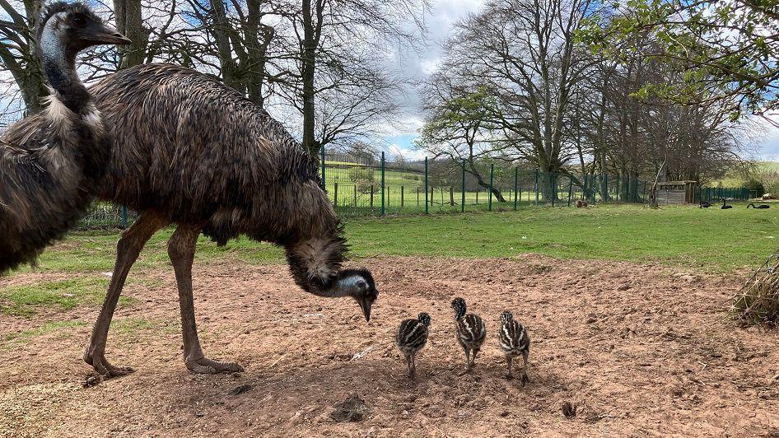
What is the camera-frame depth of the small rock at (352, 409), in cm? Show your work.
Opposite edges: (329, 413), (370, 413)
True size across the view ≈ 26.9 cm
Size in the image = 370 − 329 = 41 px
Focal length ≈ 530 px
Depth = focal length × true size / size in the image = 530 × 26.9 / 41 = 347.7 cm
